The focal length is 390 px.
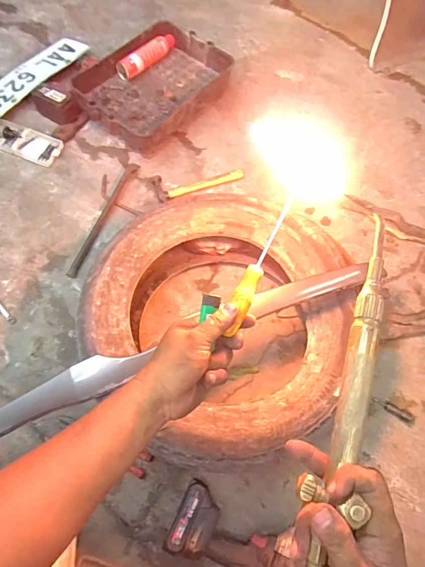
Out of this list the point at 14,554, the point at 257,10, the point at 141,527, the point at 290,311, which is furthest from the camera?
the point at 257,10

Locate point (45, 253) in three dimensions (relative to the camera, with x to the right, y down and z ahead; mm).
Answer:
(-403, -72, 956)

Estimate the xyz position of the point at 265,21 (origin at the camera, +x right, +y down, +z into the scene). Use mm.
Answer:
(184, -908, 1371)

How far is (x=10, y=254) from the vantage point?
947mm

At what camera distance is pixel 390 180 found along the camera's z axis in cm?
108.1

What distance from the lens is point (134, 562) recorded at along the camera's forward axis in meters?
0.69

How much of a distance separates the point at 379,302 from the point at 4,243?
887 millimetres

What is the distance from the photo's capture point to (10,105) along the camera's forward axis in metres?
1.13

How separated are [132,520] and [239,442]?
28.6cm

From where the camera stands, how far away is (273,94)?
1196mm

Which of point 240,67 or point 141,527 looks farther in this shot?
point 240,67

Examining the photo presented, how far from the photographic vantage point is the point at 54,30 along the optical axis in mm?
1344

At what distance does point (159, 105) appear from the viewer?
1.10m

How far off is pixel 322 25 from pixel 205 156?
72.4 cm

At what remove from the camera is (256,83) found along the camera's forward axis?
1.20 m

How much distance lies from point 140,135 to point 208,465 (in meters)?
0.81

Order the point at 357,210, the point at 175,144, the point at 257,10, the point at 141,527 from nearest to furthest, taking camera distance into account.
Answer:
the point at 141,527 → the point at 357,210 → the point at 175,144 → the point at 257,10

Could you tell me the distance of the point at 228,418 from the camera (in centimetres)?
63.7

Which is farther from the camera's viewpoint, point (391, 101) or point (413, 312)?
point (391, 101)

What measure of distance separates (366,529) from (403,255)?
787 millimetres

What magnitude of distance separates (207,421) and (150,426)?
0.24m

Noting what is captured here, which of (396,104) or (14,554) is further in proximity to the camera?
(396,104)

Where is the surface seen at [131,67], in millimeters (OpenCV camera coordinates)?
(-231, -615, 1124)
